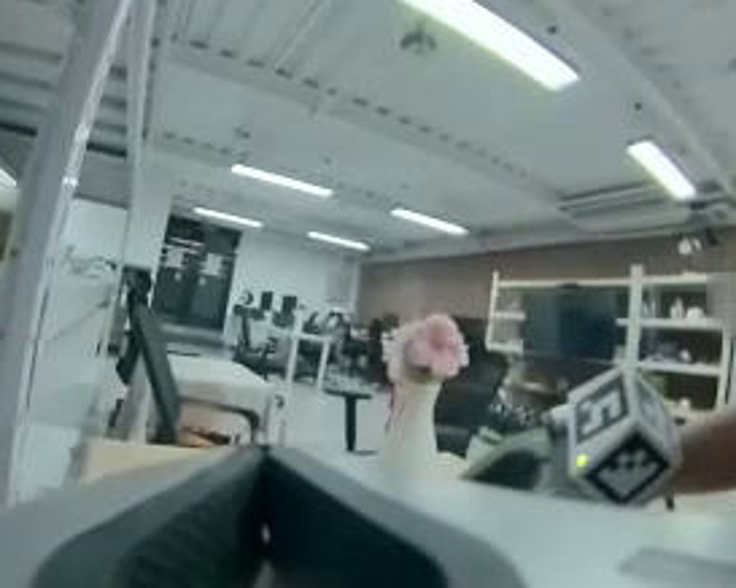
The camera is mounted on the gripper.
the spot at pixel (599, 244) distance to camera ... 192.5 inches.
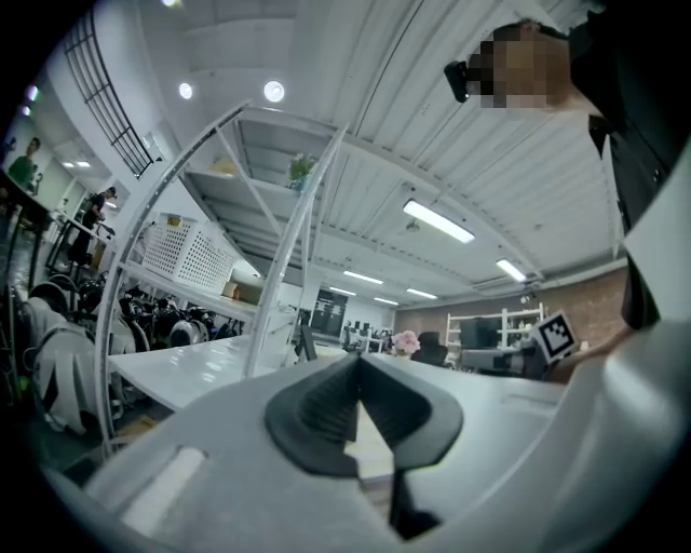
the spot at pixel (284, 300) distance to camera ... 202.0 inches.
